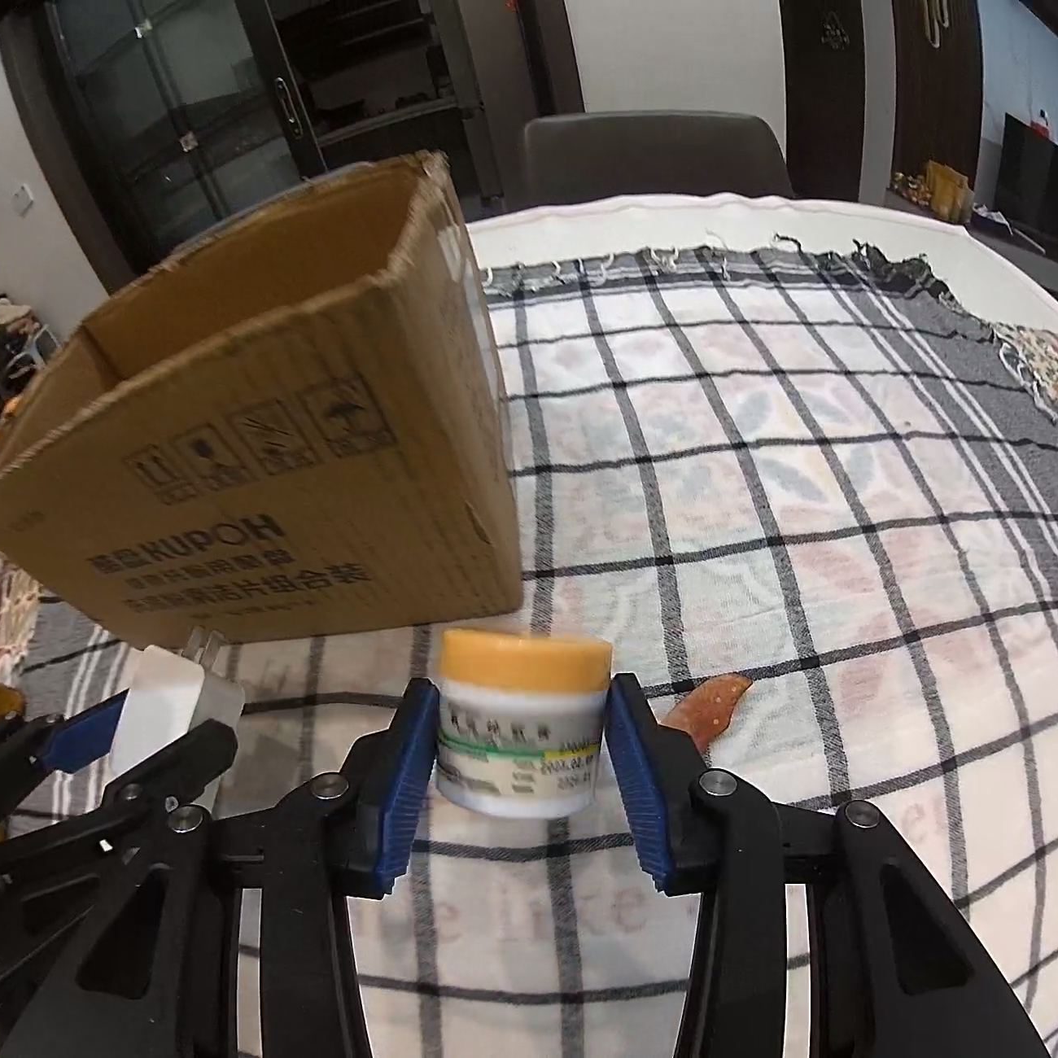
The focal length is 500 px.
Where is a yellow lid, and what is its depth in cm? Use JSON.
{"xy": [487, 659], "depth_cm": 10.5}
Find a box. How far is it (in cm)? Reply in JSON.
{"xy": [265, 442], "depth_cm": 11.1}
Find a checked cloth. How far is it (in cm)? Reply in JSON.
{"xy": [780, 468], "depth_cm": 22.2}
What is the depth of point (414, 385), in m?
0.10
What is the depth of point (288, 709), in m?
0.20
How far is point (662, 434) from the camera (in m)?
0.25
